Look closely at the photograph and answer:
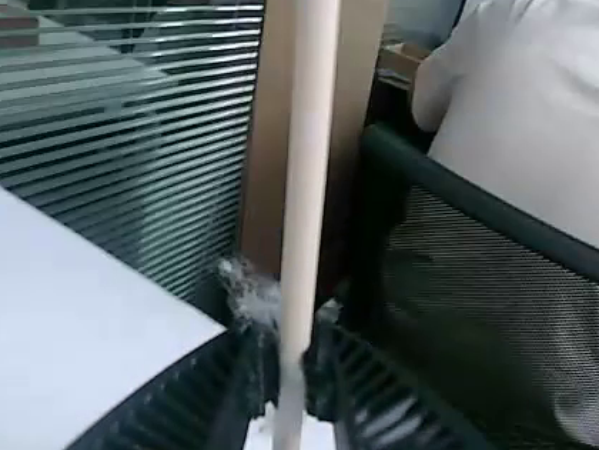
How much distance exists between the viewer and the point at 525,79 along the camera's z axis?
70.5 cm

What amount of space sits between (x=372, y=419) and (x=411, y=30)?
1487 millimetres

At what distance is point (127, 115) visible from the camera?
92.8cm

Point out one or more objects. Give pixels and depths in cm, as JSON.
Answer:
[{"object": "chopstick", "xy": [311, 99], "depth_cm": 11.2}]

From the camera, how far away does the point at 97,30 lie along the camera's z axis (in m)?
0.846

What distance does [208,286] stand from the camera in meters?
1.223

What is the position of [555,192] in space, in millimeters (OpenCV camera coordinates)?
(274, -35, 683)

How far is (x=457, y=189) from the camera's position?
0.557 m

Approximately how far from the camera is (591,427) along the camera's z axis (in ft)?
2.064

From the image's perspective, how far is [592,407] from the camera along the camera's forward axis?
61.5 cm

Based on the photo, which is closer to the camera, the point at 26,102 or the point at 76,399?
the point at 76,399

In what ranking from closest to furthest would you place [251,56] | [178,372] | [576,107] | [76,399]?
[178,372]
[76,399]
[576,107]
[251,56]

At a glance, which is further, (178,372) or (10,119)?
(10,119)

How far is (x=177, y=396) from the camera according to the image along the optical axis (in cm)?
10.6

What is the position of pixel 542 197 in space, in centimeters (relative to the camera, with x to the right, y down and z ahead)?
(26.3, -2.9, 68.8)

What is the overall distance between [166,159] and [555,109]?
0.586 metres

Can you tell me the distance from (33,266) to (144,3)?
44.5 cm

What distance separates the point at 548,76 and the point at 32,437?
0.600 m
